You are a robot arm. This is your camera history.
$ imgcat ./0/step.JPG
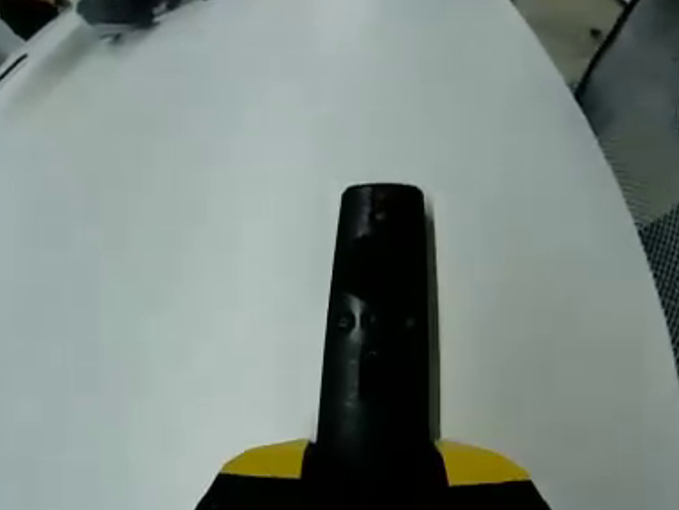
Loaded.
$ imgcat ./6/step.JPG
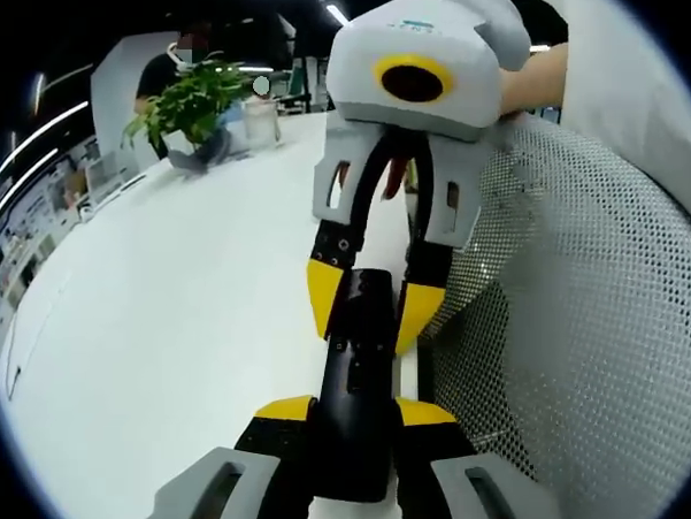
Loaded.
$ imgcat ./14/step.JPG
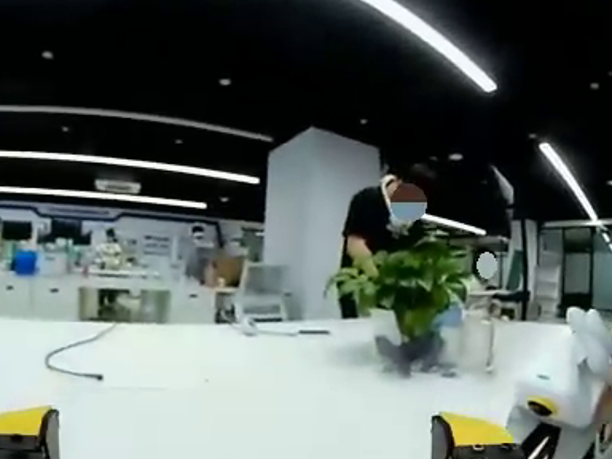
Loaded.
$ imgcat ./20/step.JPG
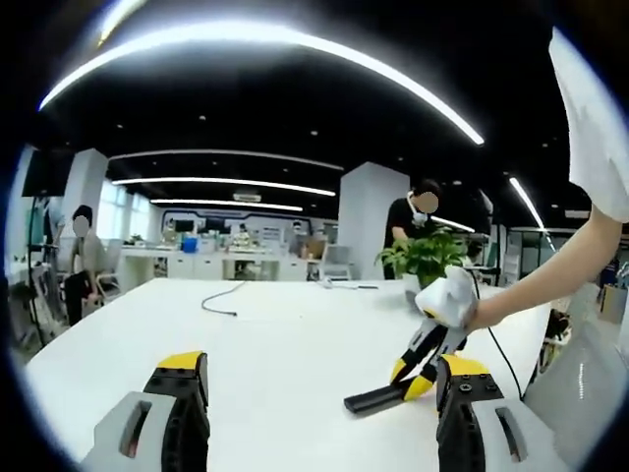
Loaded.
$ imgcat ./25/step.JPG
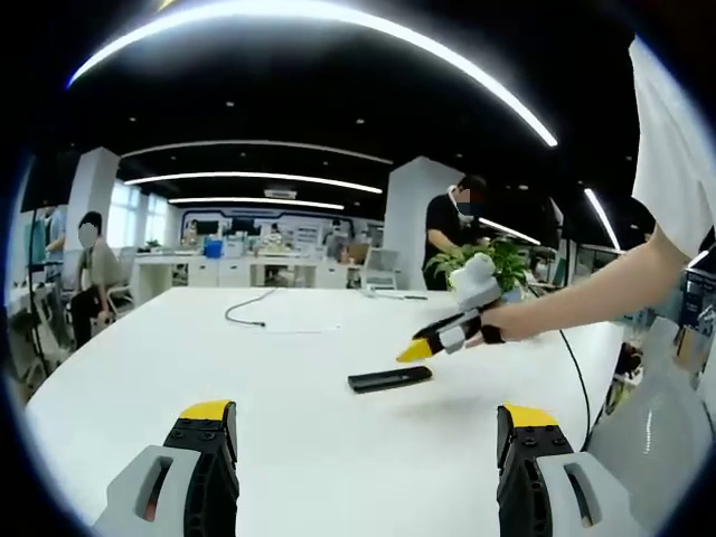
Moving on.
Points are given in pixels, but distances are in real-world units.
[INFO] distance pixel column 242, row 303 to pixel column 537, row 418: 86.9 cm.
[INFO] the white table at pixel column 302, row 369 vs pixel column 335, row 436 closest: Pixel column 335, row 436.
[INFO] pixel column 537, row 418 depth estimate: 7.5 cm.
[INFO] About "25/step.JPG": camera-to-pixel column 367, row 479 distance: 18.4 cm.
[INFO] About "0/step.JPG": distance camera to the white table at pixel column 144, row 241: 19.1 cm.
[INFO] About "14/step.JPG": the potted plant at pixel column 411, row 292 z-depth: 78.5 cm.
